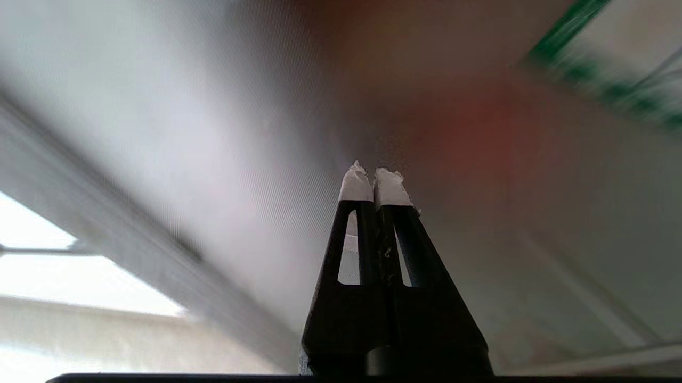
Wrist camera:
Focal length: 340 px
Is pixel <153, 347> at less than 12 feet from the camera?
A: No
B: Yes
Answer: B
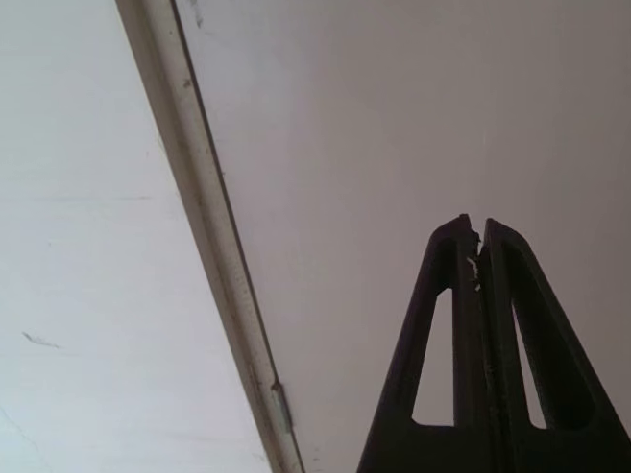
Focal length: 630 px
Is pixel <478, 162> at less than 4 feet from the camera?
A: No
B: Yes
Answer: B
